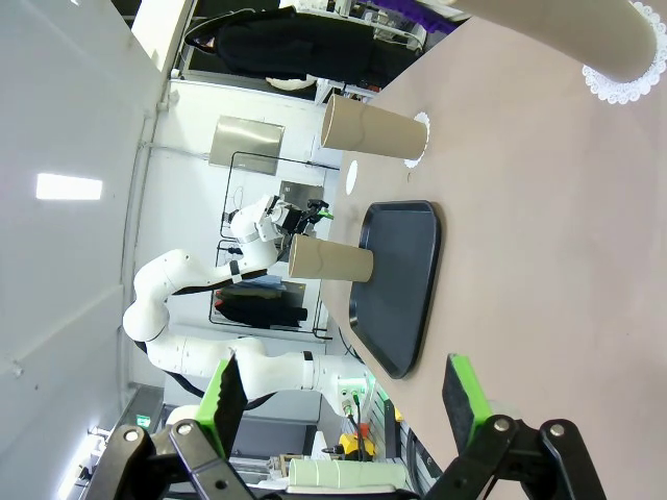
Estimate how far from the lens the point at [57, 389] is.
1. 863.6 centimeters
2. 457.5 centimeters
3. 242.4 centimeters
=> 3
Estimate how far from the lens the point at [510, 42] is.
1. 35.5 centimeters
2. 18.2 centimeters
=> 1
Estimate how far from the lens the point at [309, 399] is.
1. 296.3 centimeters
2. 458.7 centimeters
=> 2
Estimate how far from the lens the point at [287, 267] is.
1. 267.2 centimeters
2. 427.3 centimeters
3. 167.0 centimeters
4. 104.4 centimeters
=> 2
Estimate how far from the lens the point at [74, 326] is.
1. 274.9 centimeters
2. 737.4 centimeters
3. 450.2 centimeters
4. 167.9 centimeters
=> 1
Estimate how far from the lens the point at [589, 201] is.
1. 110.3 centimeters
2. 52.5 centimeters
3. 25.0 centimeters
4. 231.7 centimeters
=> 3
